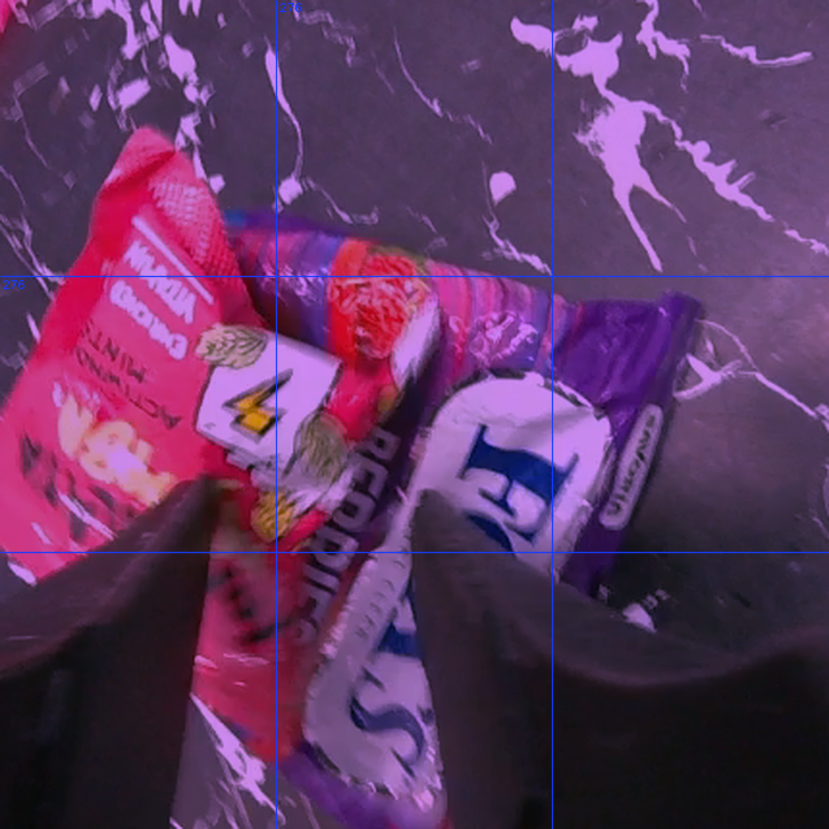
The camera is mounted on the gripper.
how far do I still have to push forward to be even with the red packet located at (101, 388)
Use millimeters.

17

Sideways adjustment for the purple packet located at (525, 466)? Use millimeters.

37 right

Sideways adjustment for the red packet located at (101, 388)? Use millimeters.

40 left

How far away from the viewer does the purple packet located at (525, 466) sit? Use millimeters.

127

